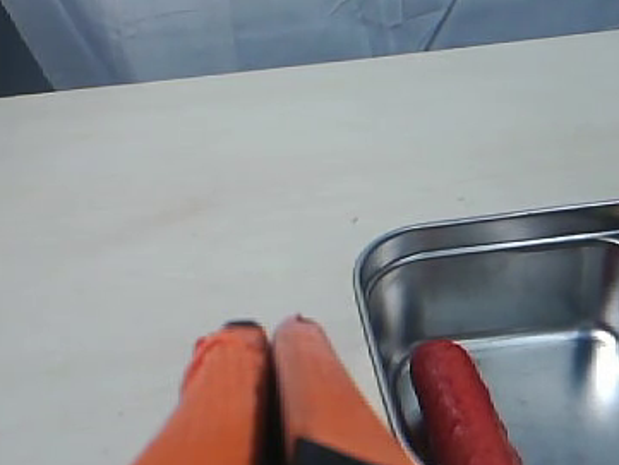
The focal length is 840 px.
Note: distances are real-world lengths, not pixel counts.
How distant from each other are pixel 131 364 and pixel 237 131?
0.749ft

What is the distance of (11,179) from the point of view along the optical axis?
1.809 feet

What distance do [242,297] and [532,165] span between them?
203 millimetres

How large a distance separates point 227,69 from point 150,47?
70mm

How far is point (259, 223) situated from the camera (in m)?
0.491

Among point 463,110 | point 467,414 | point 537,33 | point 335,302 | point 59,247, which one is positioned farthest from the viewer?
point 537,33

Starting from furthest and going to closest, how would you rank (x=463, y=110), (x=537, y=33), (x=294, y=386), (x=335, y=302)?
(x=537, y=33) > (x=463, y=110) > (x=335, y=302) > (x=294, y=386)

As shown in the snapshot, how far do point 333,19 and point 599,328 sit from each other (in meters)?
0.404

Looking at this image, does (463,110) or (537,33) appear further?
(537,33)

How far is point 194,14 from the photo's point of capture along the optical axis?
70.0 centimetres

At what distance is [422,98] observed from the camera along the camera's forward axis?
1.979 feet

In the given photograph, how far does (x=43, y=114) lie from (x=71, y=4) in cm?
13.0

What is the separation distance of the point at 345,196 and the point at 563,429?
0.643 ft

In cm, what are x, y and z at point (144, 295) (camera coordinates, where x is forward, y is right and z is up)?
(44.4, -8.7, -3.3)

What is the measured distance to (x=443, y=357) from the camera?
35.6 centimetres

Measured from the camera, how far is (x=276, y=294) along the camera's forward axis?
439 mm

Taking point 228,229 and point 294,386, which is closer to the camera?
point 294,386

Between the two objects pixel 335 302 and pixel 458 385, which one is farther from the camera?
pixel 335 302

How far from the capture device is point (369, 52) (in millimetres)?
738

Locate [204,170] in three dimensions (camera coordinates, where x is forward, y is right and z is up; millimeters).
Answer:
(543, -68, 40)

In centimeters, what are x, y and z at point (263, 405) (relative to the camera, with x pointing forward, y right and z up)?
(9.6, -0.5, -1.9)

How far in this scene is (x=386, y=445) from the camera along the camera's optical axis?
8.6cm

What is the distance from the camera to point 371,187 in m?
0.513
